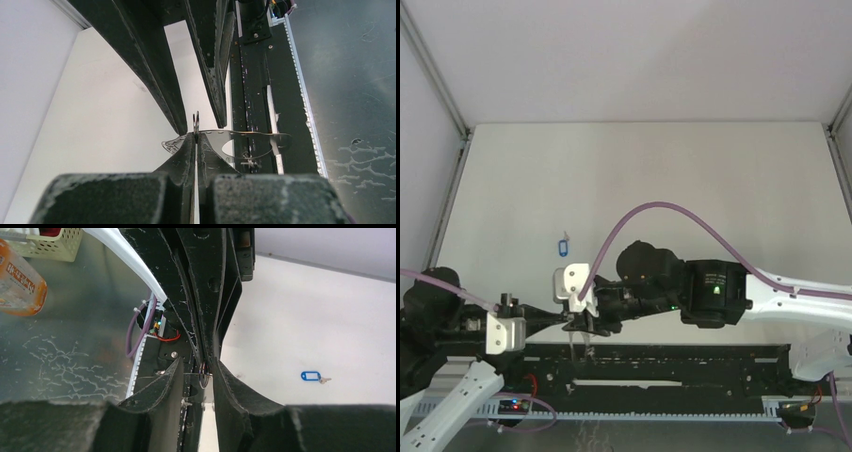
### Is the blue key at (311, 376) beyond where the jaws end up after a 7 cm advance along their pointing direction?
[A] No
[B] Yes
B

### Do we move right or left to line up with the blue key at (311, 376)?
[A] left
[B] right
B

